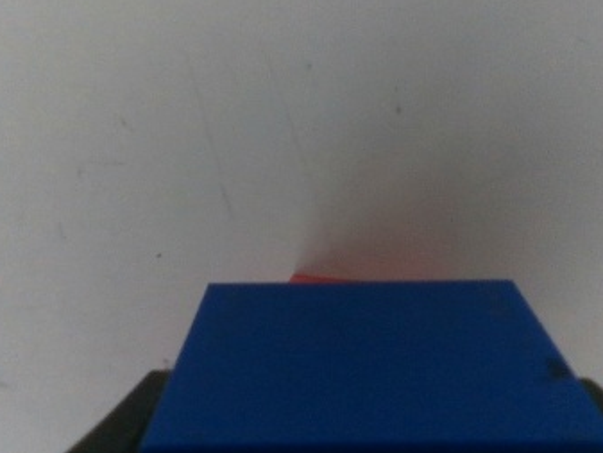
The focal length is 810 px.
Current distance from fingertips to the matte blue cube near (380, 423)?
About 0.9 cm.
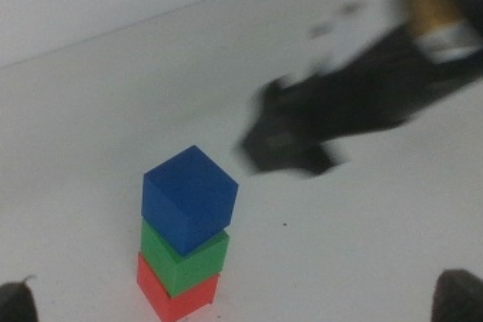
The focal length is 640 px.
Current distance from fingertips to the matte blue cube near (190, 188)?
About 34.4 cm.
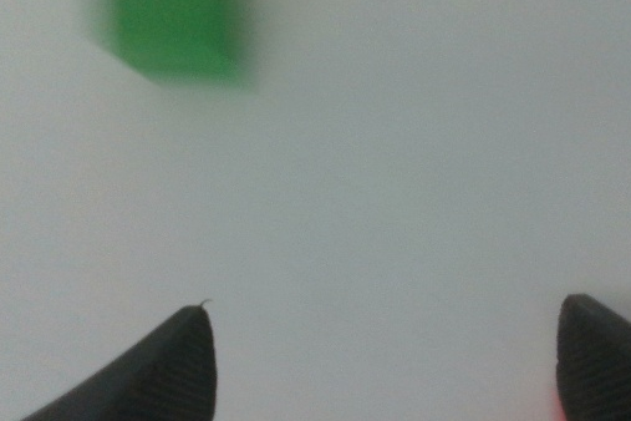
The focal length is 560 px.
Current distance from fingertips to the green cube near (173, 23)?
About 18.8 cm.
